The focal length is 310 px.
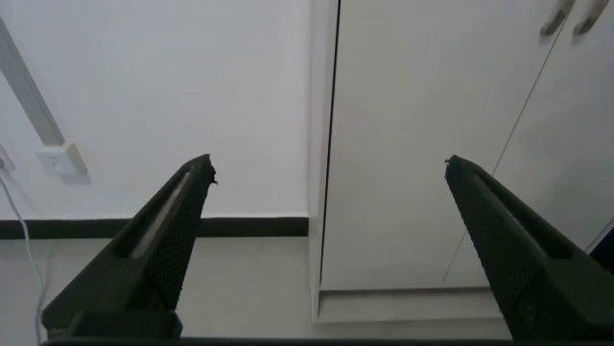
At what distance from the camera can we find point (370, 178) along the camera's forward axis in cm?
38.5

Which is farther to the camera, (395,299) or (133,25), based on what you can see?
(395,299)

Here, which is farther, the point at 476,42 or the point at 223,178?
the point at 223,178

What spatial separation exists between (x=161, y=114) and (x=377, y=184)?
1.373 ft

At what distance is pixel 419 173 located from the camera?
0.39 meters

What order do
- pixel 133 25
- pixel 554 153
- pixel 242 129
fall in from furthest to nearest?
1. pixel 242 129
2. pixel 133 25
3. pixel 554 153

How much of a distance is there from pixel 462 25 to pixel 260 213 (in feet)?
1.77

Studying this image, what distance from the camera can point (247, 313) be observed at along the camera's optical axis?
612 mm

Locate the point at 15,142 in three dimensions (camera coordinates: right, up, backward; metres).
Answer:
(-0.554, 0.064, -0.593)

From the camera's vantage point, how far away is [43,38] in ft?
1.63

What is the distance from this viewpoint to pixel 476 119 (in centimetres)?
34.6

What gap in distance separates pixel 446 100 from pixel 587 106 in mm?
166

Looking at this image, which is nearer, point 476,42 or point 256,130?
point 476,42

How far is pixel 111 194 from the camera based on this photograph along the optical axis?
66.5 centimetres

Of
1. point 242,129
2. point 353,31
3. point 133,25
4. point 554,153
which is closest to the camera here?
point 353,31

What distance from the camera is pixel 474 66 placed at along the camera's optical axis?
1.018 ft

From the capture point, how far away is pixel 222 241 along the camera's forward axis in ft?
2.40

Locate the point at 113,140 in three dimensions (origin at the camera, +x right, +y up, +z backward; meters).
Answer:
(-0.368, 0.068, -0.598)

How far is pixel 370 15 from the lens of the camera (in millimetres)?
276

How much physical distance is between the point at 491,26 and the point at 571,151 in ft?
0.68

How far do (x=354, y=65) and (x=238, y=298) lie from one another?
52.0cm

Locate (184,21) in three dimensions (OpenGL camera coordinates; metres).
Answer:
(-0.191, 0.246, -0.494)

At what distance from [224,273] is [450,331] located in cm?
47.2
